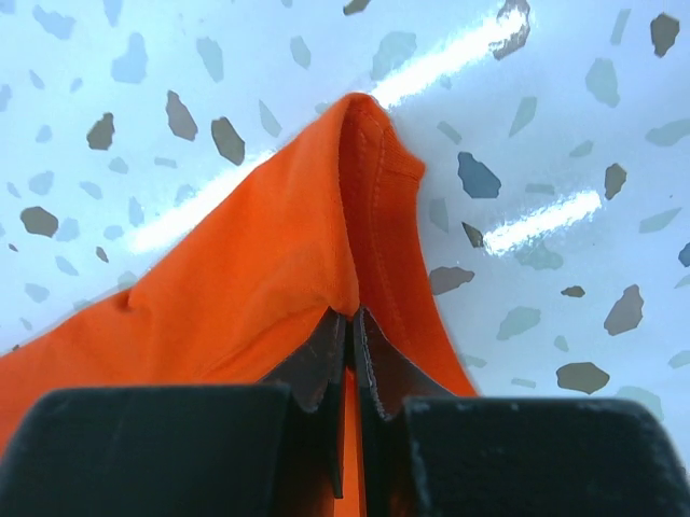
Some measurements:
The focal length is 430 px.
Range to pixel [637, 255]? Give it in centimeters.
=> 16.3 cm
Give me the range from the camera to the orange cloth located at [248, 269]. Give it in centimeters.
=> 19.1 cm
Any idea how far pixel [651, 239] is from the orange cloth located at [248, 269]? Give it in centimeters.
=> 16.4 cm
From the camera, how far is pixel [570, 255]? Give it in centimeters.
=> 16.7 cm
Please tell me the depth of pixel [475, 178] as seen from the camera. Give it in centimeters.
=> 16.5 cm
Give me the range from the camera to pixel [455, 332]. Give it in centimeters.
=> 18.7 cm
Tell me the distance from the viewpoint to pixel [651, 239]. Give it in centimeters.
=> 16.0 cm
